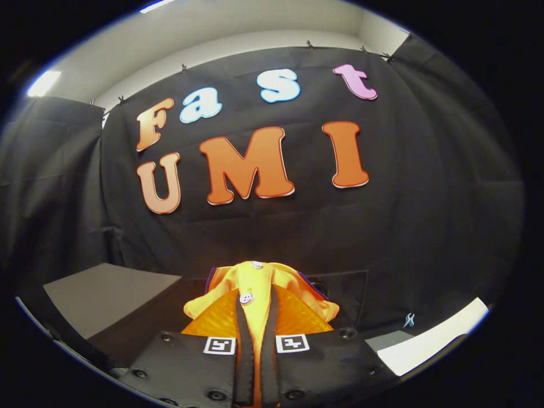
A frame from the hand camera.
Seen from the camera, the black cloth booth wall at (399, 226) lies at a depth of 0.693 m.
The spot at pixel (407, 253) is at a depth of 0.703 m.
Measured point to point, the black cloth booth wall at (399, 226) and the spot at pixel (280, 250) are 0.573 m apart.
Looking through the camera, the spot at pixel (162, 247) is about 0.808 m away.
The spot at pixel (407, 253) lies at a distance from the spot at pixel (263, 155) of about 0.889 m.
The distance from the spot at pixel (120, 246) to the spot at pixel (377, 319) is 1.683 m.
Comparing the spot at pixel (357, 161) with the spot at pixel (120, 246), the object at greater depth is the spot at pixel (120, 246).
